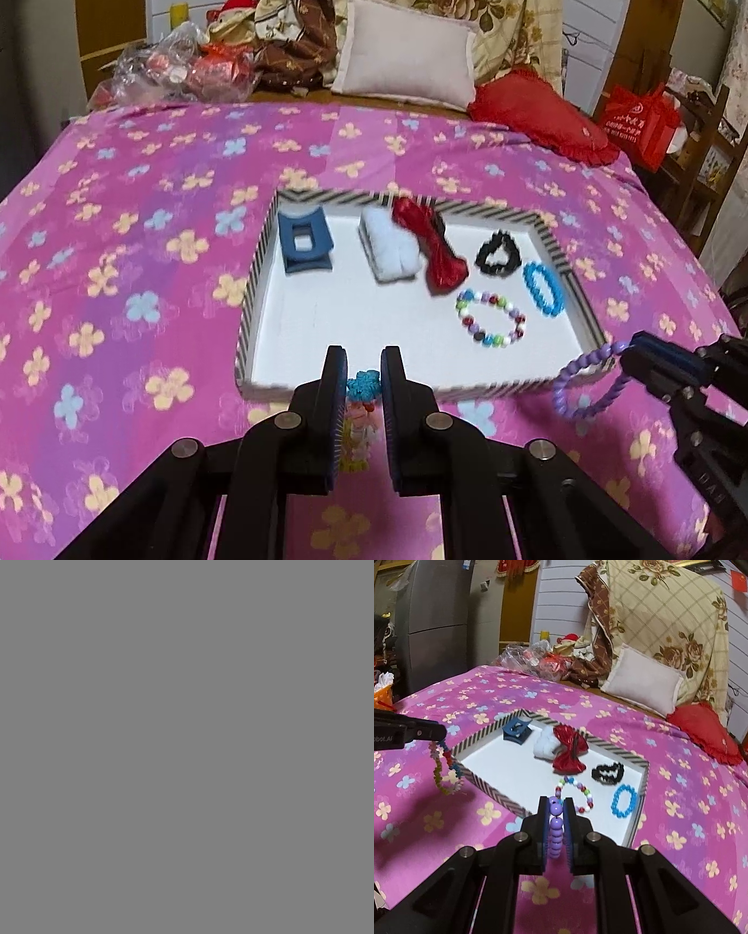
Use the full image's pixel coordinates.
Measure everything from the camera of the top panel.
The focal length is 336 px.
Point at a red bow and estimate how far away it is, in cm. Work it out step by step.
Position in the image: (430, 247)
Endpoints: (406, 195), (454, 289)
Size in the image = sqrt((454 - 406)**2 + (289 - 195)**2) = 106 px
Actual size ~ 10.8 cm
Distance = focal length * actual size / size in the image = 336 * 10.8 / 106 = 34.2 cm
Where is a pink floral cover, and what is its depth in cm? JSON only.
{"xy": [119, 286], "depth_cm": 28.0}
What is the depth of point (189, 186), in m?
0.41
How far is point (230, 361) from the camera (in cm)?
25.1
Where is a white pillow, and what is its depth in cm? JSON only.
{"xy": [409, 50], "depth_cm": 78.3}
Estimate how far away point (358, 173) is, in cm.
44.5
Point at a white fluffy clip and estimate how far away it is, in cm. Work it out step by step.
Position in the image: (390, 250)
Endpoints: (377, 206), (402, 280)
Size in the image = sqrt((402 - 377)**2 + (280 - 206)**2) = 78 px
Actual size ~ 7.8 cm
Distance = focal length * actual size / size in the image = 336 * 7.8 / 78 = 33.6 cm
